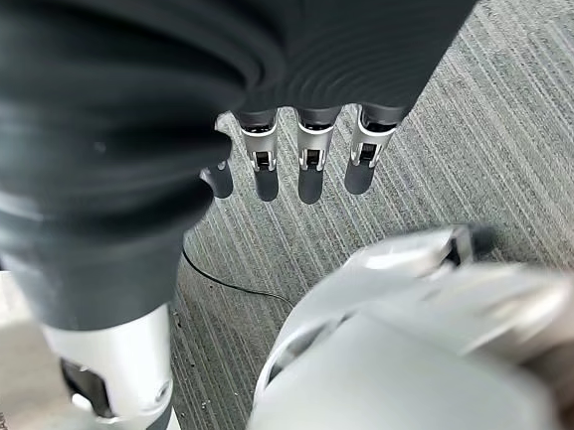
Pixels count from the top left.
Query: whats closer to the camera the spot at pixel <546, 401> or the spot at pixel <466, 158>
Return JSON.
Result: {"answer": "spot at pixel <546, 401>"}
Query: What's the range from the camera to the spot at pixel <94, 361>? Give it in cm. Return JSON.
Result: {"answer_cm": 7.0}
Query: Of the spot at pixel <196, 222> and the spot at pixel <356, 353>, which is a longer way from the camera? Return JSON.
Result: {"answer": "spot at pixel <356, 353>"}
Query: If you measured straight from the spot at pixel <546, 401> to the spot at pixel <196, 222> with a ruler, what would you get? Give it in cm. Return JSON.
Result: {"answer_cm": 20.2}
Query: Depth reading at the spot at pixel <371, 235>? Give it in cm. Return JSON.
Result: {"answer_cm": 60.0}
Query: Distance of the spot at pixel <528, 350> from the lens? Give it in cm. Return JSON.
Result: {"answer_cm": 18.5}
Query: distance the spot at pixel <371, 235> and the spot at pixel <528, 350>
Give it in cm. Return JSON.
Result: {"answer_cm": 41.8}
Query: Can you estimate how far the spot at pixel <94, 361> is from the spot at pixel <356, 353>? Give it in cm. Return JSON.
Result: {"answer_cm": 16.2}
